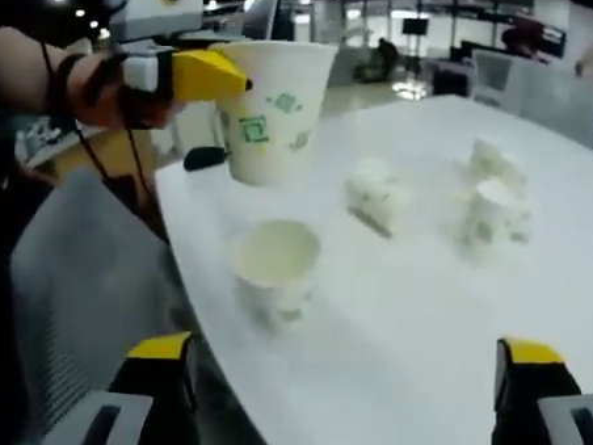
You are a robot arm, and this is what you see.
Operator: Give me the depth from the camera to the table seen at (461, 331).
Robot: The range from the camera to the table seen at (461, 331) is 0.206 m.
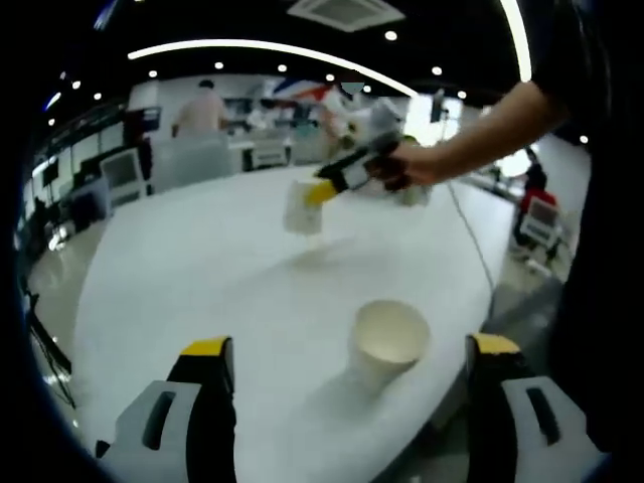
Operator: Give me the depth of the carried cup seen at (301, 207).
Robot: The range from the camera to the carried cup seen at (301, 207) is 0.320 m.
